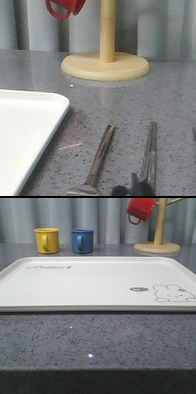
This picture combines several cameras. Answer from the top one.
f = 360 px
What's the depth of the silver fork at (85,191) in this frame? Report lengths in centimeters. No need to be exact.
about 27cm

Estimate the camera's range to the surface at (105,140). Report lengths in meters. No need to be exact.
about 0.36m

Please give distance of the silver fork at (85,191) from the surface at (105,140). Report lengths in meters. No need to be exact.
about 0.10m

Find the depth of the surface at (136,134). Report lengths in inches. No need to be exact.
about 15in

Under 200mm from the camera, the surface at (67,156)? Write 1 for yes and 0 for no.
0

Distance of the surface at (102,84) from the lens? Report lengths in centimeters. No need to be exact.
about 54cm

